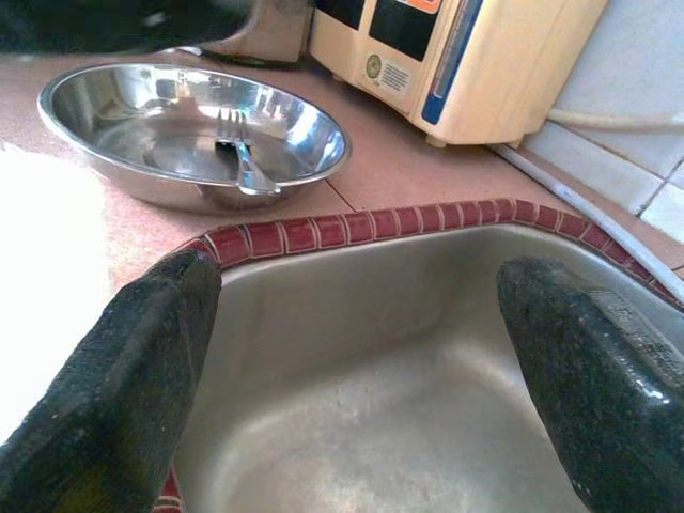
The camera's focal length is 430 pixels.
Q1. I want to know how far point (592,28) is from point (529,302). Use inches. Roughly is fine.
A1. 15 inches

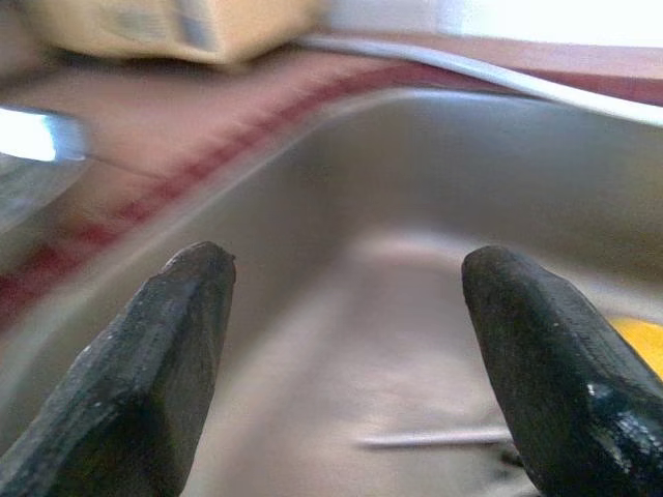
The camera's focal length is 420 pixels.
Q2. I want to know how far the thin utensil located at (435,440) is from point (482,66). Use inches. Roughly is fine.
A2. 9 inches

